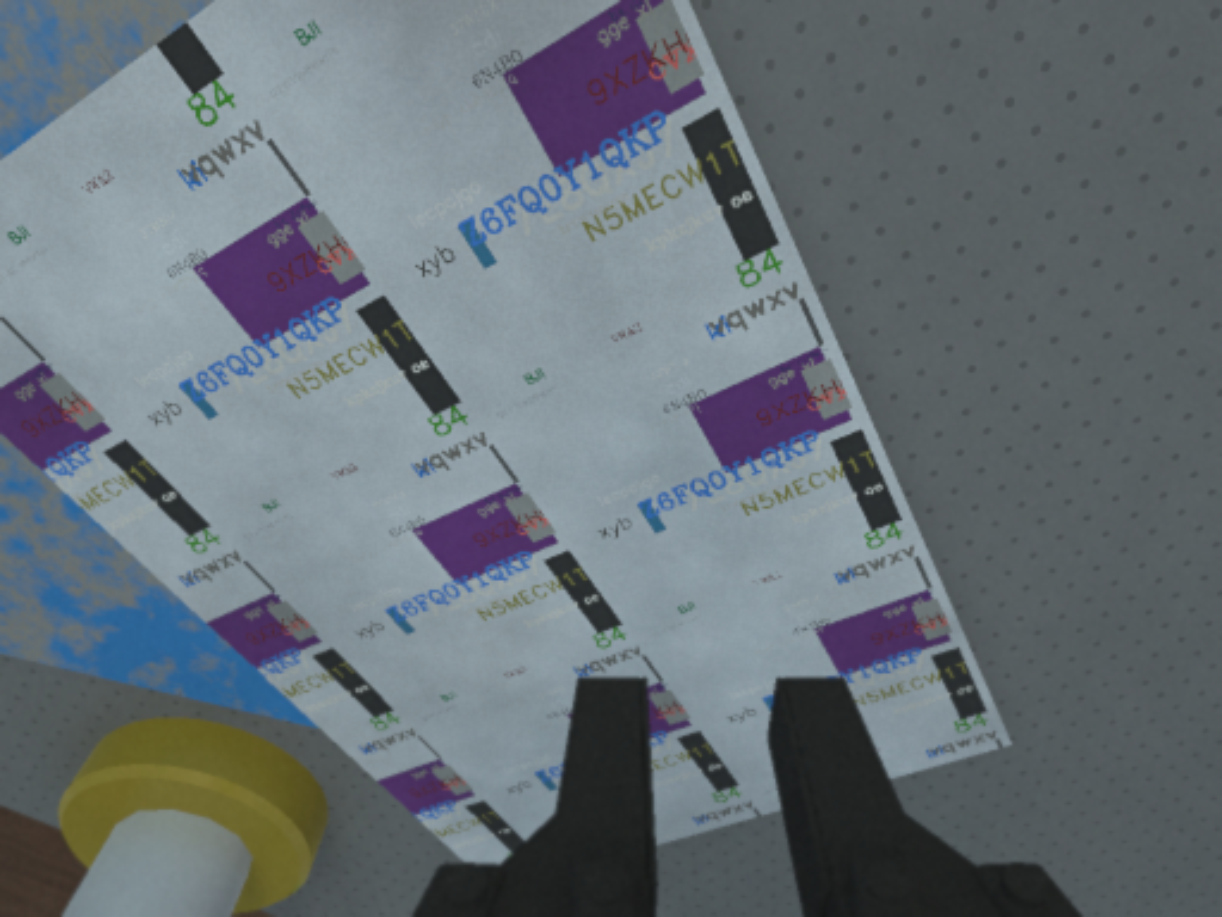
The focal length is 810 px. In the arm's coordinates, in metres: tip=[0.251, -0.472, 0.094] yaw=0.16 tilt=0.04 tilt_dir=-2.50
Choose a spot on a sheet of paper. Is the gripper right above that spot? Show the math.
Sheet of paper: pixel (471, 397)
Spot straight below the gripper: (682, 385)
Offset right in the image ≈ -0.054 m
Offset up in the image ≈ -0.004 m
Image right, in the arm's axes = (cos(yaw), sin(yaw)) = (cos(0.16), sin(0.16)) = (0.987, 0.159)
Image up, in the arm's axes = (-sin(yaw), cos(yaw)) = (-0.159, 0.987)
Move = offset right × image right + offset up × image up = -0.054 × (0.987, 0.159) + (-0.004) × (-0.159, 0.987) = (-0.053, -0.013) m
Target = tip + move = (0.251, -0.472) + (-0.053, -0.013) = (0.198, -0.485) m
Distance to move = √((-0.053)² + (-0.013)²) = 0.055 m
Lined up (within 0.02 m)? 0.055 ≥ 0.02, so no
